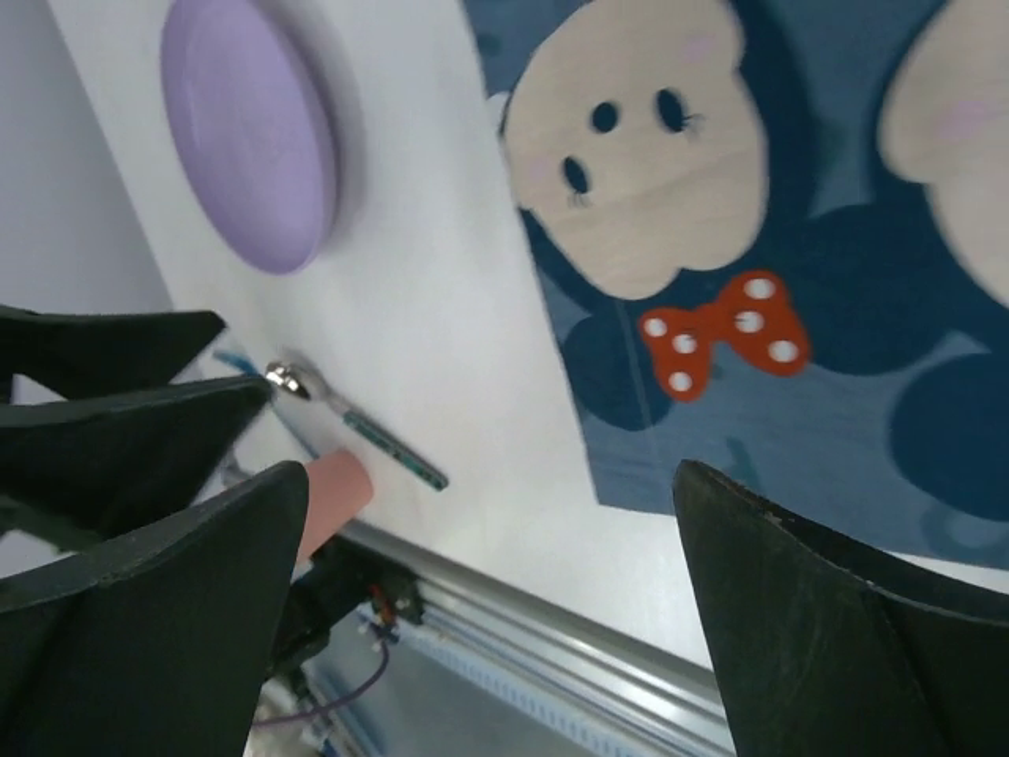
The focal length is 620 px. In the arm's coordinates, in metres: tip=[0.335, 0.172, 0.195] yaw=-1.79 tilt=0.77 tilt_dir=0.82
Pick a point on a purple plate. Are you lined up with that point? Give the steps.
Purple plate: at (246, 117)
Where the gripper would land if lowered straight down: (752, 279)
Error right in the picture ~ -0.393 m
Error up in the picture ~ 0.035 m
Picture right, in the arm's axes = (cos(yaw), sin(yaw)) = (cos(-1.79), sin(-1.79)) = (-0.217, -0.976)
Picture up, in the arm's axes = (-sin(yaw), cos(yaw)) = (0.976, -0.217)
Move = error right * picture right + error up * picture up = -0.393 * (-0.217, -0.976) + 0.035 * (0.976, -0.217) = (0.119, 0.376) m
New position = tip + move = (0.335, 0.172) + (0.119, 0.376) = (0.454, 0.548) m
Length of the move = sqrt(0.119**2 + 0.376**2) = 0.394 m
Lined up (within 0.02 m)? 0.394 >= 0.02, so no
